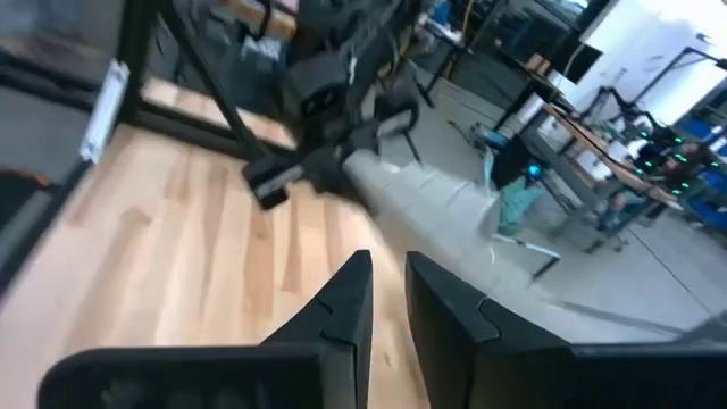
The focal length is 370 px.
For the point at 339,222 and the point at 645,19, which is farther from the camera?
the point at 645,19

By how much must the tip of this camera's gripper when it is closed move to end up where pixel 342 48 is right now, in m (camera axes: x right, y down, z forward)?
(-0.030, -0.170, 0.255)

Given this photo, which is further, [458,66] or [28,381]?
[458,66]

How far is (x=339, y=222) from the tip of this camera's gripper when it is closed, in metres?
0.61

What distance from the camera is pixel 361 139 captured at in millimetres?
337

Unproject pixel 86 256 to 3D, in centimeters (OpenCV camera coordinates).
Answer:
(-32.7, 6.5, 43.6)

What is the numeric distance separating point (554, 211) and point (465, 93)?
7.110 feet

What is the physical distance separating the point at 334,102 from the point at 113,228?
0.35 m

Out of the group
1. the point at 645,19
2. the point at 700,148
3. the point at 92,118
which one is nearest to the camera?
the point at 92,118

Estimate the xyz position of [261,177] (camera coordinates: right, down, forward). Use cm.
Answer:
(-8.9, -2.1, 33.1)

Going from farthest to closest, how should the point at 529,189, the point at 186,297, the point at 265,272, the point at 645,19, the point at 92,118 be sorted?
1. the point at 645,19
2. the point at 529,189
3. the point at 92,118
4. the point at 265,272
5. the point at 186,297

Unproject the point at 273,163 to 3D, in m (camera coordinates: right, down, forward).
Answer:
(-0.080, -0.035, 0.335)

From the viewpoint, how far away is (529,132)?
12.843 feet

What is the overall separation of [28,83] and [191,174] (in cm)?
27.9

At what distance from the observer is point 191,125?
69.2cm

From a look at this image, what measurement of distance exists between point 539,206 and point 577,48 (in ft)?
5.67

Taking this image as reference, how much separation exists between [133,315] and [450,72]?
5.07m

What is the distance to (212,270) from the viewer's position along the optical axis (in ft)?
1.66

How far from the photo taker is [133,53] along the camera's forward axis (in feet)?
1.83

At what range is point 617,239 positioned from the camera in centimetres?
379.3

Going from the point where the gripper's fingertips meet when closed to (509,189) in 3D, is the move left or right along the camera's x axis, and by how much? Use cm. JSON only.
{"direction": "right", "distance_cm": 29.3}

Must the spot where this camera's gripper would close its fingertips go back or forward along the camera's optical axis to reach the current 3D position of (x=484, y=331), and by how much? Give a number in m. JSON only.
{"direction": "back", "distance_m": 0.046}

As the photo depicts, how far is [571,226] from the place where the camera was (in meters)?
3.46

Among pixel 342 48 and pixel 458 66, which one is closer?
pixel 342 48

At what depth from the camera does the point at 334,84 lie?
320 millimetres

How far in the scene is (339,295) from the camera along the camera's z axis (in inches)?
2.93

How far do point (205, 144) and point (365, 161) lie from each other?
465mm
